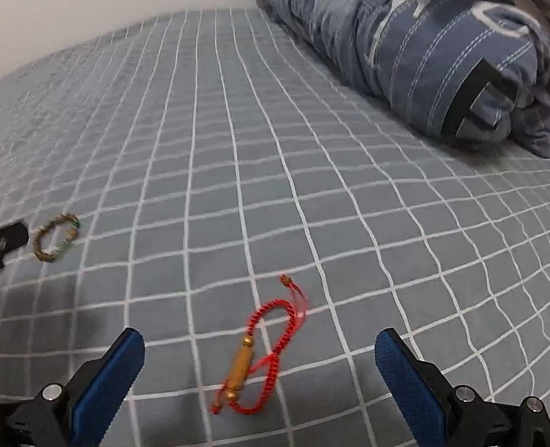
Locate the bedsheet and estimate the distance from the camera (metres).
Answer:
(349, 210), 0.244 metres

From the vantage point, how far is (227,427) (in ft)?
0.458

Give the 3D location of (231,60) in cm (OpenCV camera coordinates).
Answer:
(-9.1, -36.7, 56.5)

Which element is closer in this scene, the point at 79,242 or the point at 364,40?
the point at 79,242

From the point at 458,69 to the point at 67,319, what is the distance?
448mm

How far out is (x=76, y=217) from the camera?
0.821 ft

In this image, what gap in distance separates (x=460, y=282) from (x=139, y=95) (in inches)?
22.32

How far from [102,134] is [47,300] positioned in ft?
0.950

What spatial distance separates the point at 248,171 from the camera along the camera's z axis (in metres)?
0.292

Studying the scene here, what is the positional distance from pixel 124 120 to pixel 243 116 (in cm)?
19.8

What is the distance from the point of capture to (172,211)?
0.834 ft

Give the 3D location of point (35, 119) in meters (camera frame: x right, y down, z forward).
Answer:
(-0.533, -0.254, 0.450)

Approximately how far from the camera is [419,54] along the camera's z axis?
0.903 ft

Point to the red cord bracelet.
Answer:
(262, 353)

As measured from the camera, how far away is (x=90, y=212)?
0.256m

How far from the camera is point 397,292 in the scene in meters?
0.194

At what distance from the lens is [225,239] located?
0.231 m

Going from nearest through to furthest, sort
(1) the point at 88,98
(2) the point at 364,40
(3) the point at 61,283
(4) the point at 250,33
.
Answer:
1. (3) the point at 61,283
2. (2) the point at 364,40
3. (1) the point at 88,98
4. (4) the point at 250,33

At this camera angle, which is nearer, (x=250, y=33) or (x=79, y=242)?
(x=79, y=242)
